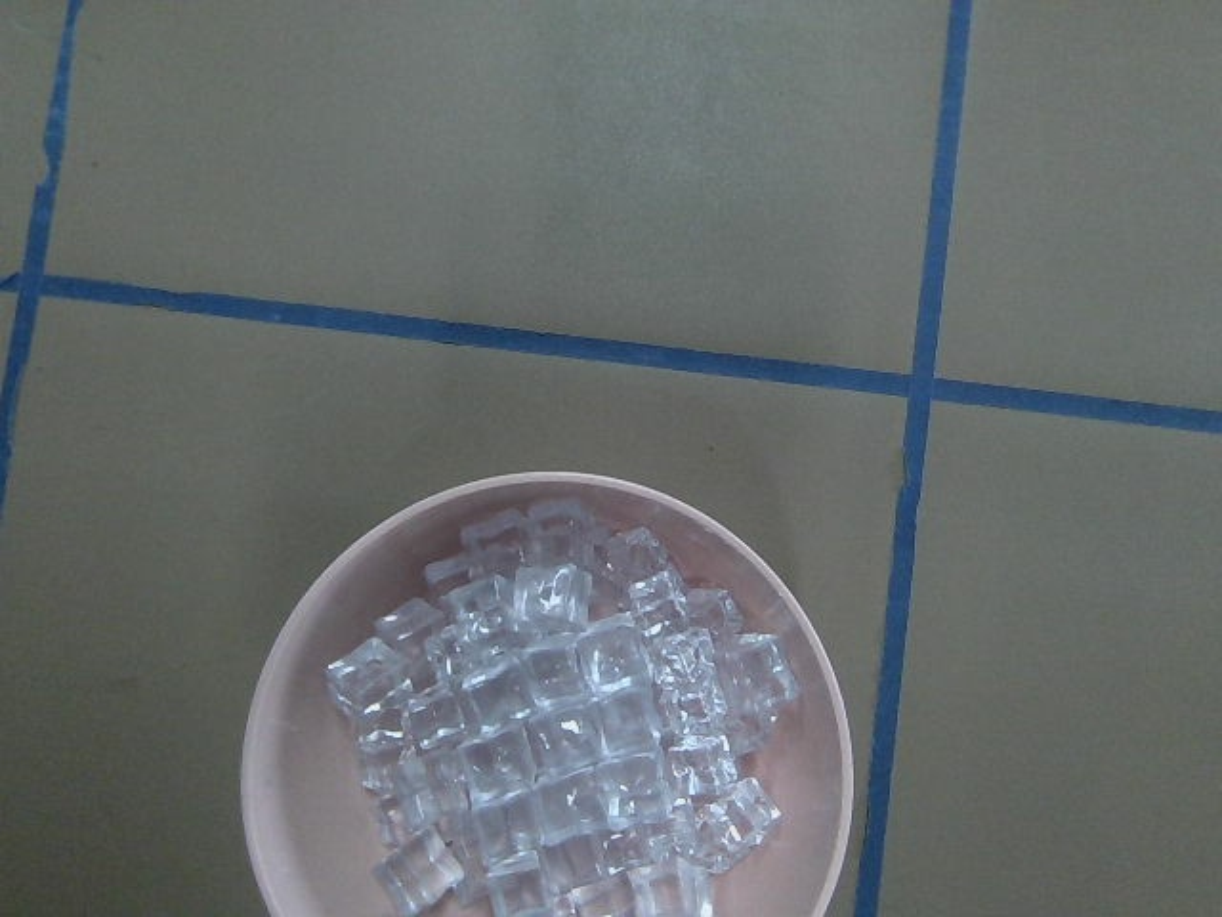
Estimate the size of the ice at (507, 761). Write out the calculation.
Real size ≈ 2.6 cm
Opposite edges: (466, 775), (530, 754)
Apparent size = sqrt((530 - 466)^2 + (775 - 754)^2) = 67 px
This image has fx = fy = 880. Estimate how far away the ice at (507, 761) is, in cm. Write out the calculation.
Depth = focal length * real size / apparent size = 880 * 2.6 / 67 = 34.1 cm
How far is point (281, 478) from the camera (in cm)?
39.6
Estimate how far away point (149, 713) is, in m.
0.39
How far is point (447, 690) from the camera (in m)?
0.34
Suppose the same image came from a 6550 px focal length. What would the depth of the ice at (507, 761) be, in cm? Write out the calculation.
Depth = focal length * real size / apparent size = 6550 * 2.6 / 67 = 254.2 cm
